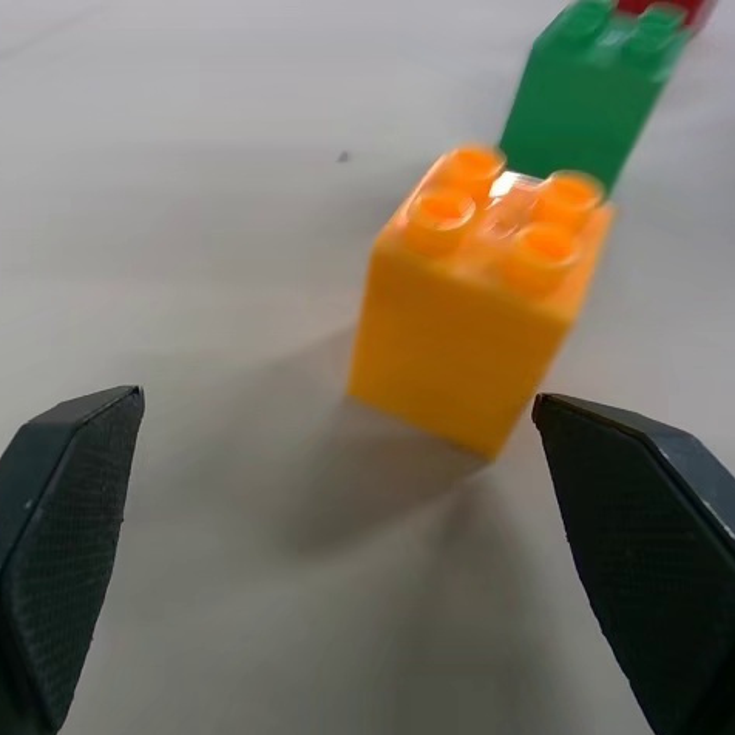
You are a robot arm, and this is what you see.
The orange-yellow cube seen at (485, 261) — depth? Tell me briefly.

The orange-yellow cube seen at (485, 261) has a depth from the camera of 94 mm.

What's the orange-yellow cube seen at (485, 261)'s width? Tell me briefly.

The width across the orange-yellow cube seen at (485, 261) works out to 31 mm.

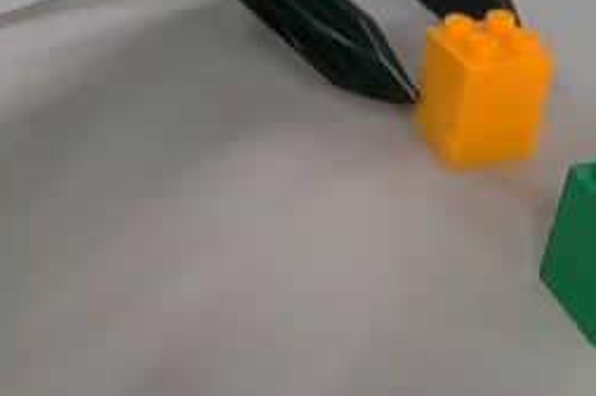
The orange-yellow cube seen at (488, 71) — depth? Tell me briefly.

The orange-yellow cube seen at (488, 71) has a depth from the camera of 292 mm.

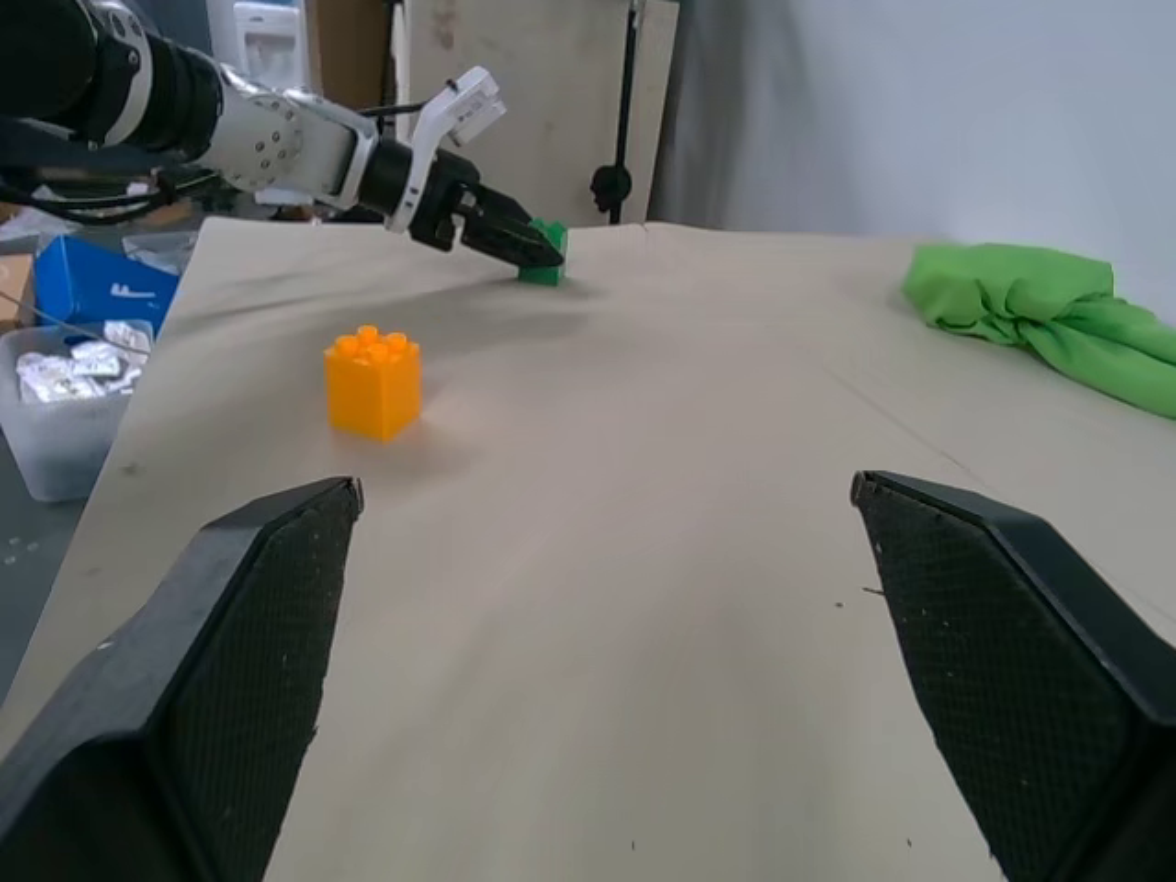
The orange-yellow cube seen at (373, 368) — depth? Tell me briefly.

The orange-yellow cube seen at (373, 368) has a depth from the camera of 326 mm.

